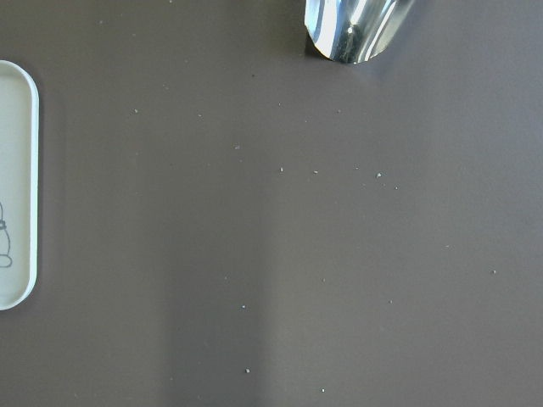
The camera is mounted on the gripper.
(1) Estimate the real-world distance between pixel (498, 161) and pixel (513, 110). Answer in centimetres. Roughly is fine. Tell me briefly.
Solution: From pixel (498, 161) to pixel (513, 110) it is 4 centimetres.
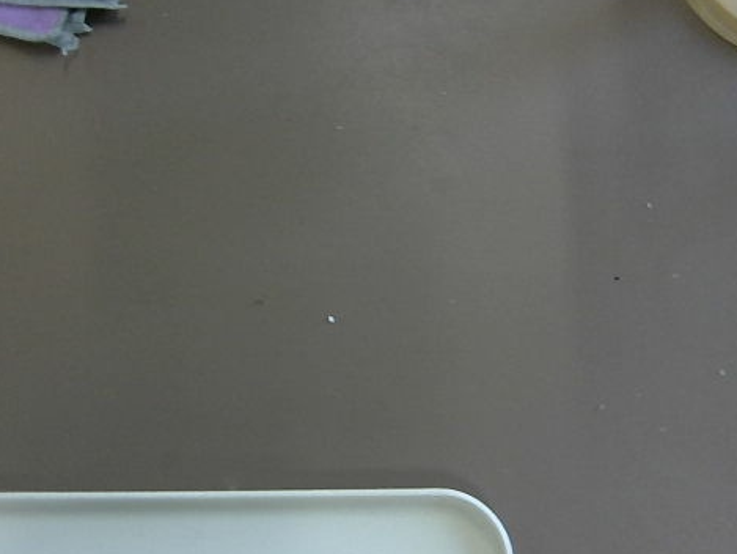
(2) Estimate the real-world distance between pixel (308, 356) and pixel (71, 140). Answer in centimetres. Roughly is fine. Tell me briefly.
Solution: From pixel (308, 356) to pixel (71, 140) it is 17 centimetres.
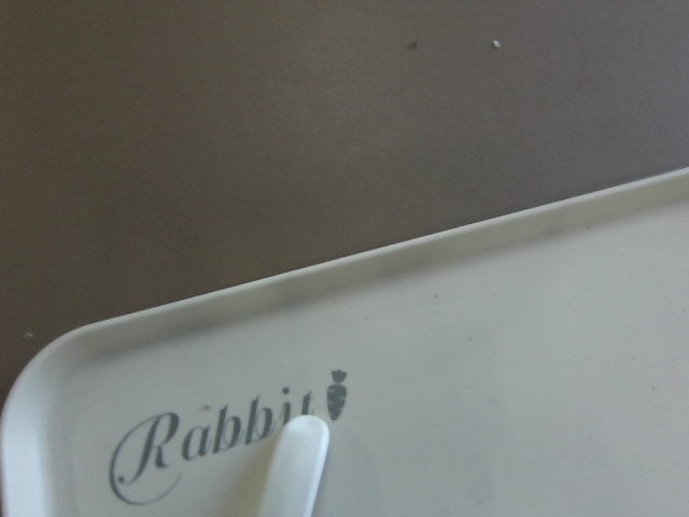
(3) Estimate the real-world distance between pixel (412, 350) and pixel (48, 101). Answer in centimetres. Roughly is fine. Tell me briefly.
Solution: From pixel (412, 350) to pixel (48, 101) it is 19 centimetres.
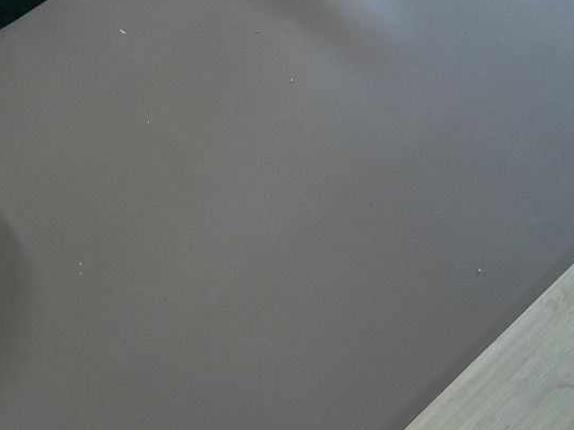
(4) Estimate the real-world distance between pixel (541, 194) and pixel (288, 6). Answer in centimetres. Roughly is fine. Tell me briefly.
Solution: From pixel (541, 194) to pixel (288, 6) it is 26 centimetres.
